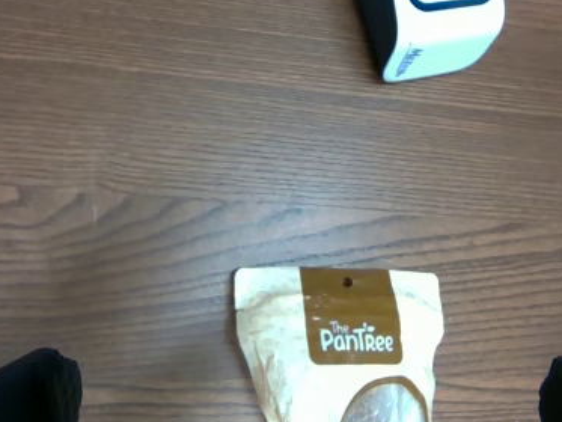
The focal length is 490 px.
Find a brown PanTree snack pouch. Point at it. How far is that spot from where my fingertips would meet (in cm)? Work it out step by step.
Where the fingertips would meet: at (302, 378), depth ≈ 9.5 cm
Brown PanTree snack pouch: at (339, 326), depth ≈ 31.5 cm
Forward = object depth - fingertip depth = 31.5 - 9.5 = 22.0 cm
Right of the fingertips ≈ 2.2 cm
Down from the fingertips ≈ 4.4 cm
Total distance = sqrt(forward^2 + right^2 + down^2) = sqrt(22.0^2 + 2.2^2 + 4.4^2) = 22.5 cm
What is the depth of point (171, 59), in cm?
35.2
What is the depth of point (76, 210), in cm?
31.8
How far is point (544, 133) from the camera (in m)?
0.421
